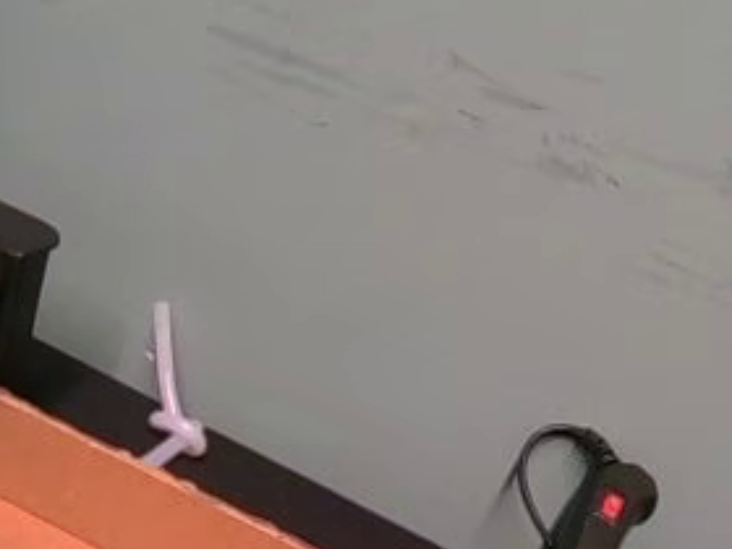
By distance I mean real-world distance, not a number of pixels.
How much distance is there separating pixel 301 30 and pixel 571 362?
0.16 metres

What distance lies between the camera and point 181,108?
437mm

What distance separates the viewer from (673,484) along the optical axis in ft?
1.29

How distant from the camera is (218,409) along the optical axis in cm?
46.2

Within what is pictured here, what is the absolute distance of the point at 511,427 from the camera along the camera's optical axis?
41.5 cm

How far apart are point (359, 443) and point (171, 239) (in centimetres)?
11.8

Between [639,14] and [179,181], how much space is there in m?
0.20

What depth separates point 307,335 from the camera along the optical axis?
0.44m

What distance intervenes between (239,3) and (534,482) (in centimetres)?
22.2

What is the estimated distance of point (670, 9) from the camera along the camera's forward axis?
0.36 meters

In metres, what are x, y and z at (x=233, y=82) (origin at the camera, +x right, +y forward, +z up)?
(-0.051, 0.426, 0.074)

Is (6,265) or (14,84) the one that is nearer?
(6,265)

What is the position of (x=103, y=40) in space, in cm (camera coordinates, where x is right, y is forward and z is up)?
(-10.5, 44.4, 9.3)

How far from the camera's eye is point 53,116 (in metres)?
0.46

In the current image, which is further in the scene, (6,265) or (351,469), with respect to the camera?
(351,469)

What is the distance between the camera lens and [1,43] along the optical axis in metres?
0.46

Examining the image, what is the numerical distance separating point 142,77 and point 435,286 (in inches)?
5.76

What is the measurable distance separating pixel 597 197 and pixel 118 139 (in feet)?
0.66

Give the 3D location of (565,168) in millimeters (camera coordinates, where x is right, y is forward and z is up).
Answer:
(75, 385, 39)

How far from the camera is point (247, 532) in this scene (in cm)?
33.7
